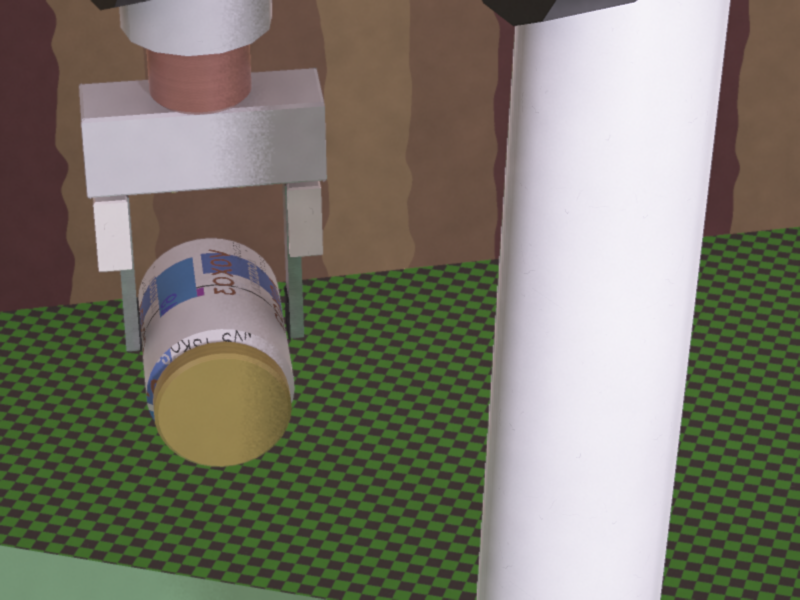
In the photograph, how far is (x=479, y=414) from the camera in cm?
325.4

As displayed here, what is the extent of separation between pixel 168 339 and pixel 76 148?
2.00m

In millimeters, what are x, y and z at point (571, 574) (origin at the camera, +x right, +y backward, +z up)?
(68, -1072, -108)

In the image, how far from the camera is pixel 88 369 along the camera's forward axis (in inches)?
131.85

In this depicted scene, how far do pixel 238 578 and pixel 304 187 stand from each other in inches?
63.33

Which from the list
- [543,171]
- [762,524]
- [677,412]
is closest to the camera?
[543,171]

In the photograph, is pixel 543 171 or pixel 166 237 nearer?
pixel 543 171

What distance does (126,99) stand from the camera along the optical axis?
4.500ft

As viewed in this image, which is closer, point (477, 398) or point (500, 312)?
point (500, 312)

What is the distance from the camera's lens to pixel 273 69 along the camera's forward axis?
339.2 cm

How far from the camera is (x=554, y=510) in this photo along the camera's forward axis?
3.466 ft

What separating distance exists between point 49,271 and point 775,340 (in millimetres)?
923

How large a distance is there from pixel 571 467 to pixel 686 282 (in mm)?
87

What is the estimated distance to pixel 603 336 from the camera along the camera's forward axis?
1.01 metres

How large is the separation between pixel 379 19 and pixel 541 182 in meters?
2.43

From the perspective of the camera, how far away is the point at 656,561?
109.3 centimetres

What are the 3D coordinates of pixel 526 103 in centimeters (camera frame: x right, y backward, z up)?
(4.5, -97.6, 7.1)

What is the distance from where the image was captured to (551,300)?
3.301 feet

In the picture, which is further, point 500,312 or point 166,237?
point 166,237

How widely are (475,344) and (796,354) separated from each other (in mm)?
399

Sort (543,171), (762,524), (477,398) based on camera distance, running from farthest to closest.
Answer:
(477,398), (762,524), (543,171)

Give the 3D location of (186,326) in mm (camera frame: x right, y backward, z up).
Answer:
(-111, -1416, -14)

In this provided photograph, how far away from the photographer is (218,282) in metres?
1.45
